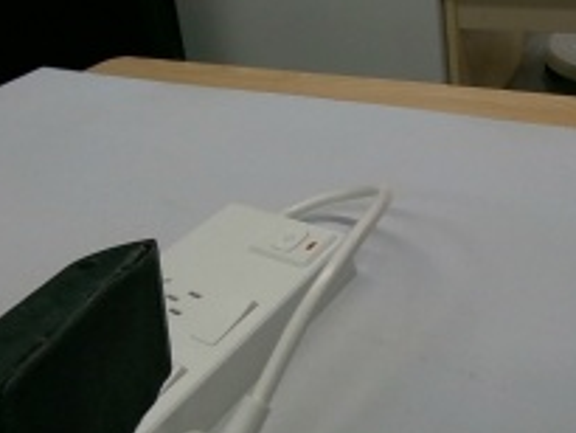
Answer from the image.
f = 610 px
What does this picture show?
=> A white object with sockets and a cord lies on a pale tabletop, with a dark object at the lower left.
How far off is point (372, 192) from whoever took this picture in mm?
=> 344 mm
I want to know how far point (40, 276) is from the point at pixel (228, 271). Give it in mm.
=> 138 mm
Is the distance from the camera to the point at pixel (228, 271) greater than the distance to point (40, 276)? Reply YES or NO.
=> NO
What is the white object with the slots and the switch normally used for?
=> Powering several electrical devices
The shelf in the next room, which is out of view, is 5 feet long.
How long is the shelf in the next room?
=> 5 feet
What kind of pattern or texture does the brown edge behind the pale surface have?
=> Plain, light wood look
